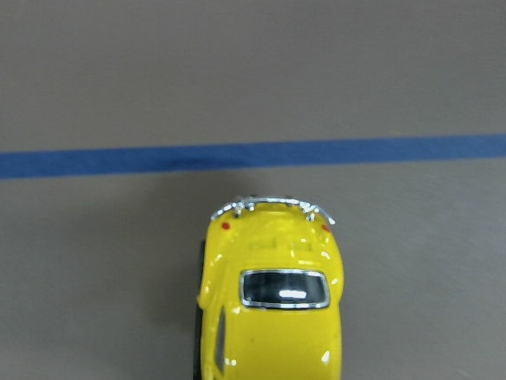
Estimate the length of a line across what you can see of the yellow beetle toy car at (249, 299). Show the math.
Real size: about 4.0 cm
Opposite edges: (198, 299), (340, 299)
Apparent size = 340 - 198 = 142 px
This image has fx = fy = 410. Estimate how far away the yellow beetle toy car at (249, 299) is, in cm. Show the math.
Depth = focal length * real size / apparent size = 410 * 4.0 / 142 = 11.5 cm
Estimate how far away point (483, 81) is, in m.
0.183
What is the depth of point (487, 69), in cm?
18.2
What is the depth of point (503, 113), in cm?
18.5
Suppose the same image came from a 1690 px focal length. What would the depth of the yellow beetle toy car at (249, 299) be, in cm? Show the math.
Depth = focal length * real size / apparent size = 1690 * 4.0 / 142 = 47.6 cm
